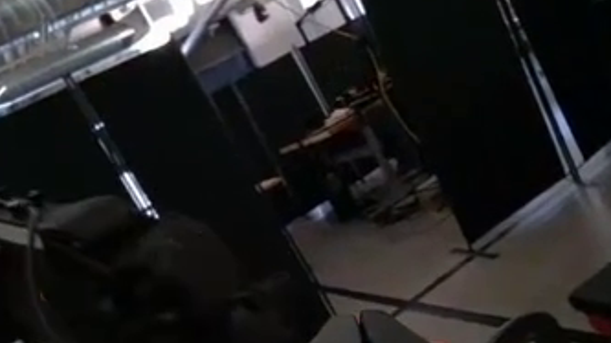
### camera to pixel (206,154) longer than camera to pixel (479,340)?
Yes

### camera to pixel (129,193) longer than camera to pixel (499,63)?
No

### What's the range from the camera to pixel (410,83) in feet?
10.4 ft

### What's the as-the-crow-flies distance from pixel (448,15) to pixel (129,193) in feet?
6.2 ft

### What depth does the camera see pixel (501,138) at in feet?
10.9 ft

